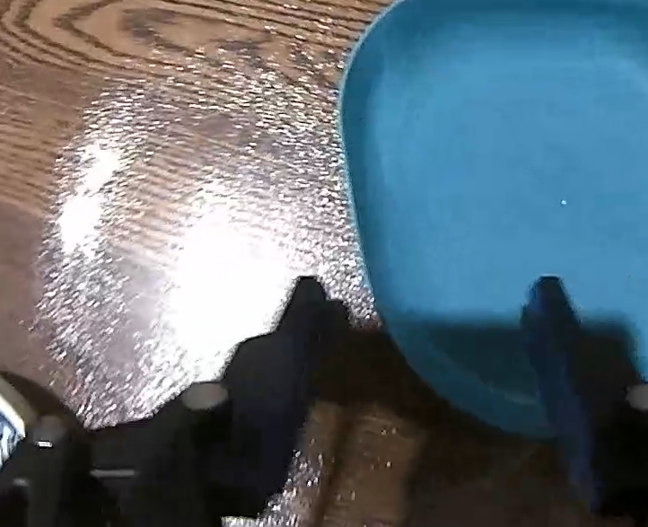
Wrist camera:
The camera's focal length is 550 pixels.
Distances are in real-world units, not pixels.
how far the spot at pixel (218, 22) from the spot at pixel (300, 221)
Tell me briefly.
About 6.8 centimetres apart.
Tell me if the spot at pixel (621, 302) is farther away than the spot at pixel (218, 22). Return a boolean.
False
I'd like the distance from the camera to the spot at pixel (258, 99). Answer in a sentence.
The camera is 15.4 centimetres from the spot at pixel (258, 99).
Straight-line distance, the spot at pixel (258, 99) to the spot at pixel (126, 106)? Tell me briefly.
Around 4.1 centimetres.
Determine whether the spot at pixel (126, 106) is positioned at a distance of less than 7 centimetres from the camera. Return a boolean.
False
How far away does the spot at pixel (136, 310) sit from the point where this was shot? Tell me briefly.
14.6 centimetres from the camera.
Is the spot at pixel (300, 221) less than 6 centimetres out from the lens? Return a boolean.
False
Could you work out the distance between the spot at pixel (411, 151) and the spot at pixel (621, 302)? Tell me briefly.
7.3 centimetres or so.
